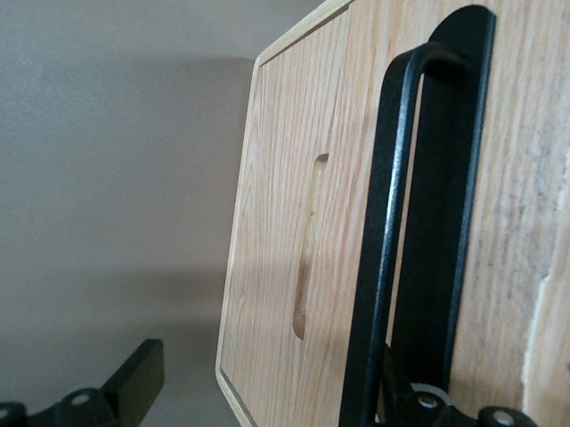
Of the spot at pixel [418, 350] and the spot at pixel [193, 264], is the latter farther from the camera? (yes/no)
Yes
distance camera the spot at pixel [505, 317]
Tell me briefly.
Approximately 10.9 cm.
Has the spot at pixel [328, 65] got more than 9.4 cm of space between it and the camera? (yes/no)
Yes
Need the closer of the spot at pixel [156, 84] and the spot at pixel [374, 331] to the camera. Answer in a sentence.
That's the spot at pixel [374, 331].
